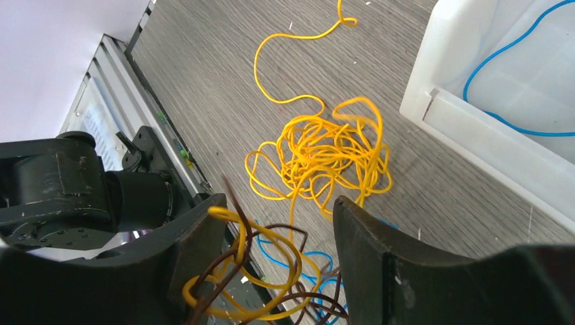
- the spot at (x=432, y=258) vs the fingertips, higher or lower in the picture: lower
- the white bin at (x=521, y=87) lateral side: right
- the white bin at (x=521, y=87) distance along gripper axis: 56 millimetres
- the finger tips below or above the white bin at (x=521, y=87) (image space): below
